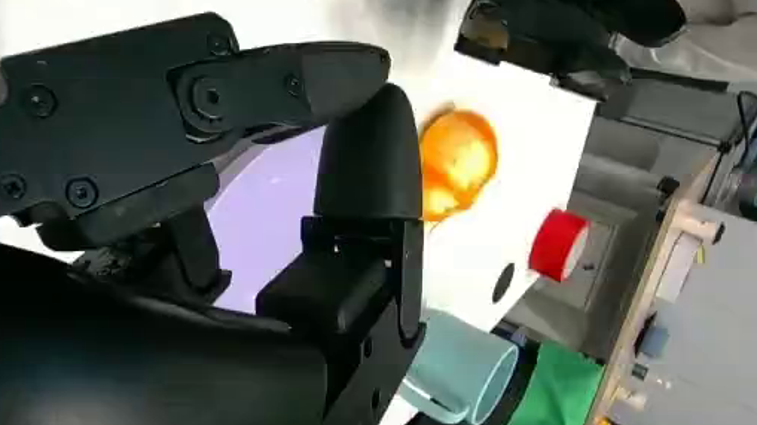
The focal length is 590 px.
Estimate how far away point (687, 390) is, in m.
2.336
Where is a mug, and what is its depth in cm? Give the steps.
Position in the image: (461, 369)
Edges: (434, 419), (475, 329)
Size in pixels = √((475 − 434)² + (419 − 329)²) = 99 px
Physical size ≈ 8.7 cm
Depth = focal length × physical size ÷ size in pixels = 590 × 8.7 ÷ 99 = 51.8 cm
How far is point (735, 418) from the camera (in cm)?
228.4
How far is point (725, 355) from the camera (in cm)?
220.6
